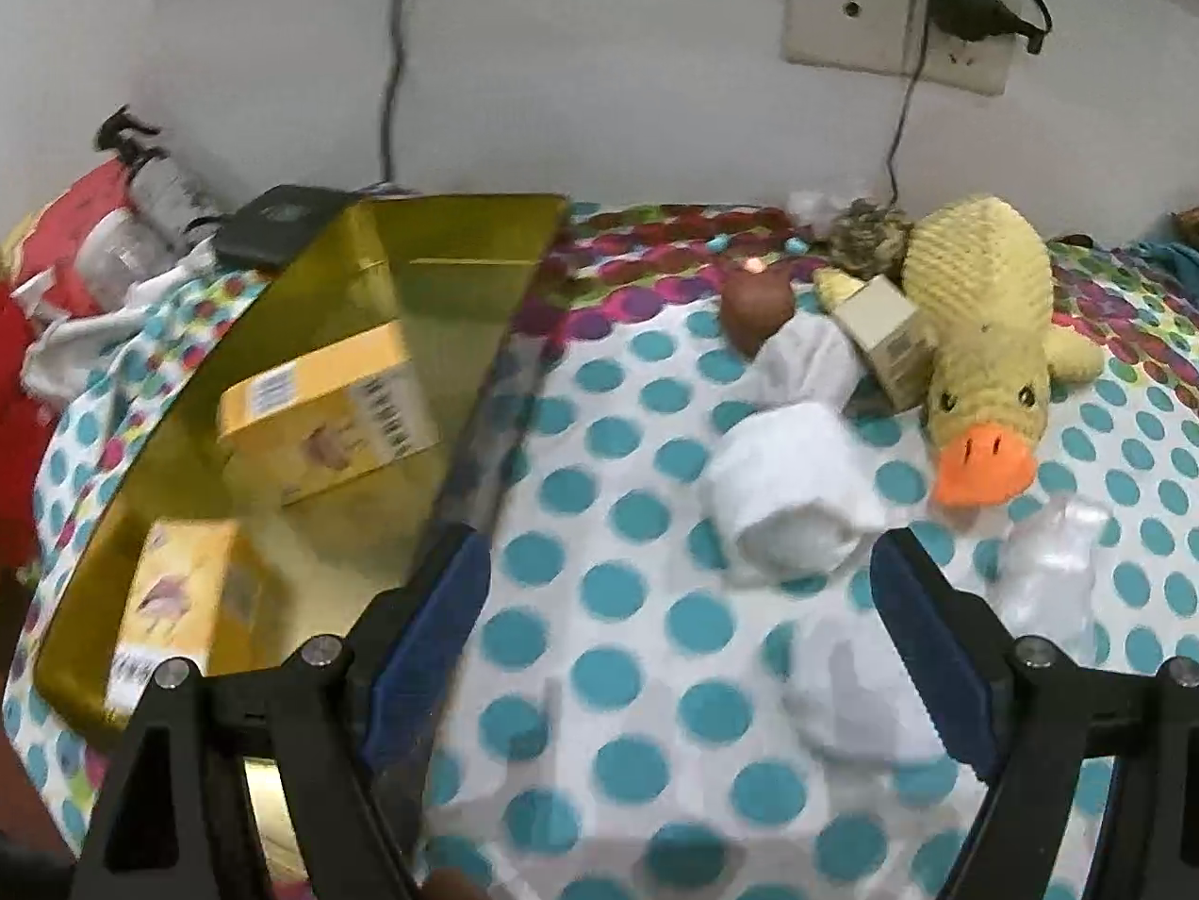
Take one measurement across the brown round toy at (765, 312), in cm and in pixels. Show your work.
True span ≈ 3.6 cm
Endpoints: (720, 312), (794, 312)
Apparent span = 794 - 720 = 74 px
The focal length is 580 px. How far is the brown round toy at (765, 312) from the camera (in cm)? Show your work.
Distance from the camera = focal length * true span / apparent span = 580 * 3.6 / 74 = 28.2 cm
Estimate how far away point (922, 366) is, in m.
0.254
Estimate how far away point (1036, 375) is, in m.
0.217
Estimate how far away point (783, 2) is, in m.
0.325
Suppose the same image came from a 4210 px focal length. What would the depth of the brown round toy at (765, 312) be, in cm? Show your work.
Distance from the camera = focal length * true span / apparent span = 4210 * 3.6 / 74 = 204.8 cm
